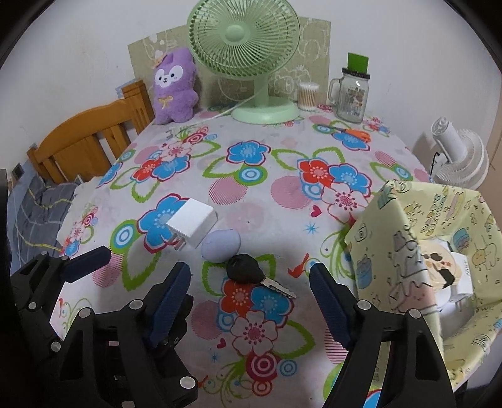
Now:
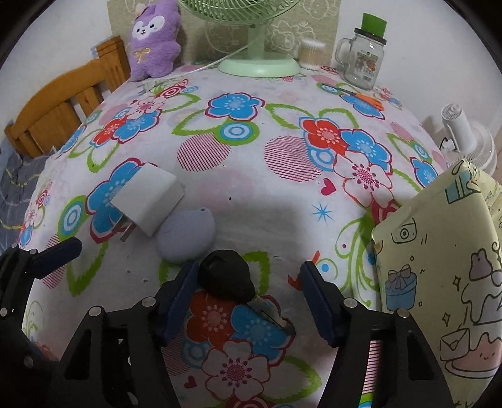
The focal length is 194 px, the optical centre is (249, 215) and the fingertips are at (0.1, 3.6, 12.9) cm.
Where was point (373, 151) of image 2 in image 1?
[355, 180]
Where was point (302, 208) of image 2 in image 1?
[297, 226]
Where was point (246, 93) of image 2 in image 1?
[256, 141]
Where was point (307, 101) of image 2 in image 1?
[303, 144]
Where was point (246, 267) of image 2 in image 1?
[256, 264]
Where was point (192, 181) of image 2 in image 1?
[222, 211]
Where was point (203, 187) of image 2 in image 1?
[229, 215]
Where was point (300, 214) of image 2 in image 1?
[295, 230]
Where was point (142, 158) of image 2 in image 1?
[181, 194]
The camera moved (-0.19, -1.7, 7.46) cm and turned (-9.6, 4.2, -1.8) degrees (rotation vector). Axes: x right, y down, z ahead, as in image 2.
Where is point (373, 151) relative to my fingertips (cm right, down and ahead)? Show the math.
In image 1: (355, 180)
Lens distortion: too large to triangulate
Depth by eye ≈ 18.6 cm
Right of the camera ≈ 14.6 cm
Down from the camera ≈ -7.5 cm
Offset = (right, down, depth) − fingertips = (14.6, -7.5, 18.6) − (0.1, 3.6, 12.9) = (14.5, -11.1, 5.7) cm
Would the fingertips close on that exact spot? no
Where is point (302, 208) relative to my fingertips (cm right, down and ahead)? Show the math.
In image 1: (297, 226)
Lens distortion: small
Without the rotation = (297, 226) rotated by (9.6, -4.2, 1.8) degrees = (282, 195)
Parallax in x = 282 − 302 = -20 px
Pixels from centre = 282 − 249 = 33 px
Depth = (focal length × move right − pixels from centre × move ahead) ÷ parallax = (194 × (-0.19) − 33 × 7.46) ÷ (-20) = (-36.86 − 246.18) ÷ (-20) = -283.04 ÷ (-20) = 14.2 cm
Right of the camera = (x − centre x) × depth ÷ focal length = (302 − 249) × 14.2 ÷ 194 = 3.9 cm
Down from the camera = (y − centre y) × depth ÷ focal length = (208 − 215) × 14.2 ÷ 194 = -0.5 cm
Offset = (right, down, depth) − fingertips = (3.9, -0.5, 14.2) − (0.1, 3.6, 12.9) = (3.8, -4.1, 1.3) cm
Would the fingertips close on that exact spot? no
